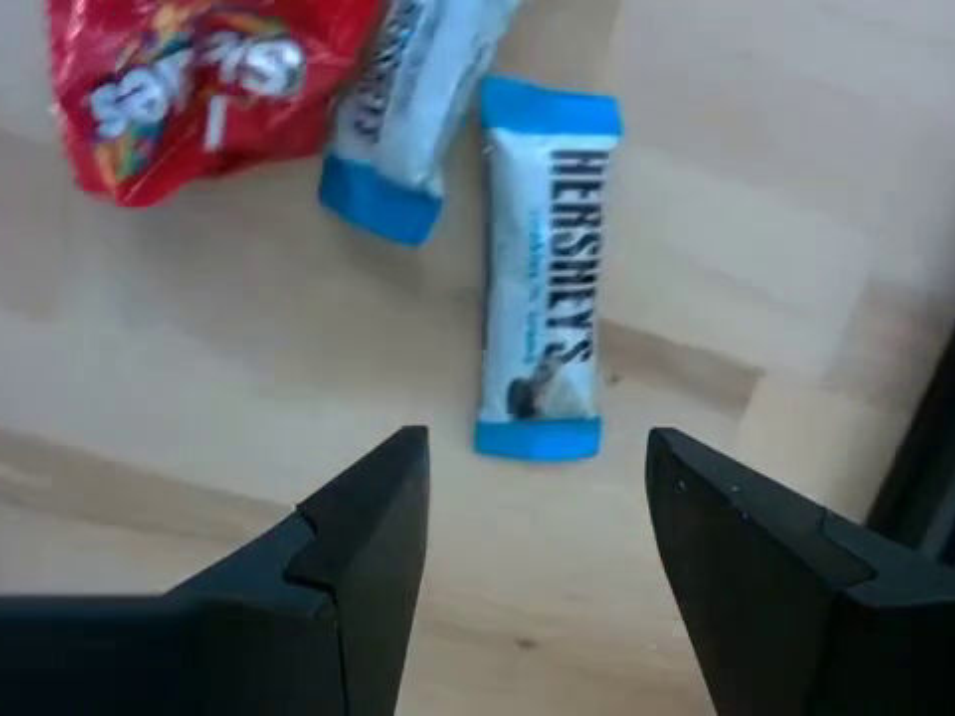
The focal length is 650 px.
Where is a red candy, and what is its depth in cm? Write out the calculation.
Pixel: (199, 82)
Opposite edges: (58, 103), (331, 103)
Size in the image = 331 - 58 = 273 px
True size ≈ 5.7 cm
Distance from the camera = focal length · true size / size in the image = 650 · 5.7 / 273 = 13.6 cm
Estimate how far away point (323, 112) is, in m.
0.144
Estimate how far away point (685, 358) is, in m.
0.174
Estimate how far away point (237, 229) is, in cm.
16.1
